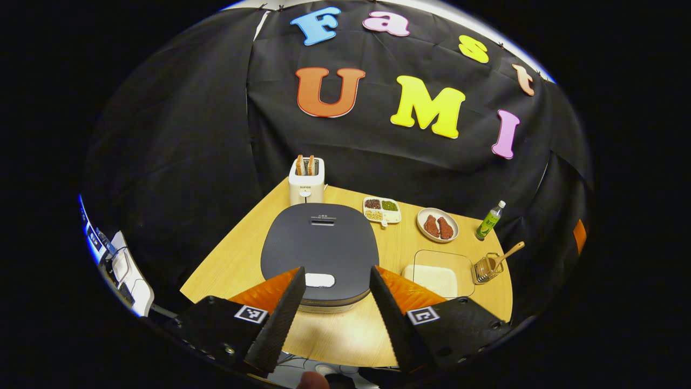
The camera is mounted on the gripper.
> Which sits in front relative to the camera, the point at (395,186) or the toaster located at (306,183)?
It's the toaster located at (306,183).
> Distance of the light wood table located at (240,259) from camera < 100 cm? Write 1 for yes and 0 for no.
1
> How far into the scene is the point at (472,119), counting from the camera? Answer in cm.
56.4 cm, roughly.
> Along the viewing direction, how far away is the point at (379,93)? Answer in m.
It's 0.635 m away.
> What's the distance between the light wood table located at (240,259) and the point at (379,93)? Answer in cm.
Around 91.0 cm.
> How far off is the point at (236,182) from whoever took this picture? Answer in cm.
I'd say 87.8 cm.
